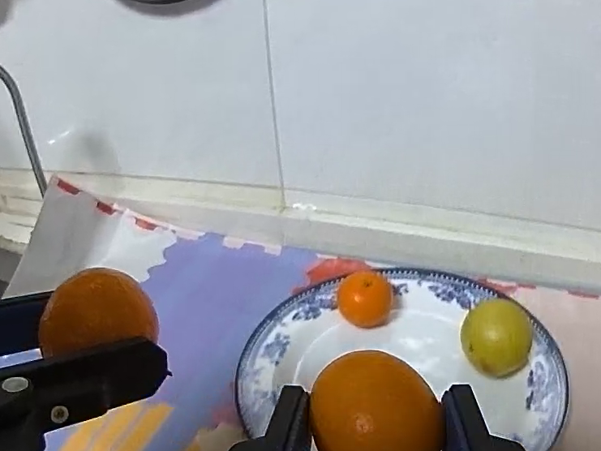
- Which way would you flick the little orange at (375, 414), left or right from the camera's view, to shrink its gap to the green fruit at (496, 334)?
- Right
- After exchanging the positions of the little orange at (375, 414) and the green fruit at (496, 334), would the camera see the green fruit at (496, 334) as the nearer of the two?
- Yes
- To tow the green fruit at (496, 334) closer to the centre of the photo, which side of it should the rope be tied to, left or right?
- Left
